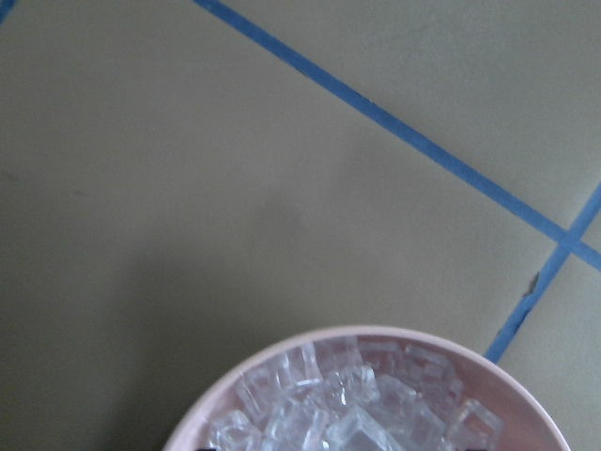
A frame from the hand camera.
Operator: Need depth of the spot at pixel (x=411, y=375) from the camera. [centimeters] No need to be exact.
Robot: Looks like 24 cm.
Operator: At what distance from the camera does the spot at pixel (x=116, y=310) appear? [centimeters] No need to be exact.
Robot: It's 29 cm away.
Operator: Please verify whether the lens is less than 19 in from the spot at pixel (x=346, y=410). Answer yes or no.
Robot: yes
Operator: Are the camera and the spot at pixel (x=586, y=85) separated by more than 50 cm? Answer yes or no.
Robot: no
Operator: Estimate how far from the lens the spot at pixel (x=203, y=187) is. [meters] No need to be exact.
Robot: Roughly 0.29 m from the viewpoint.
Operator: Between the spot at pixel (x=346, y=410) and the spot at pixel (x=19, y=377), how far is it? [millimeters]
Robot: Just about 218 mm.
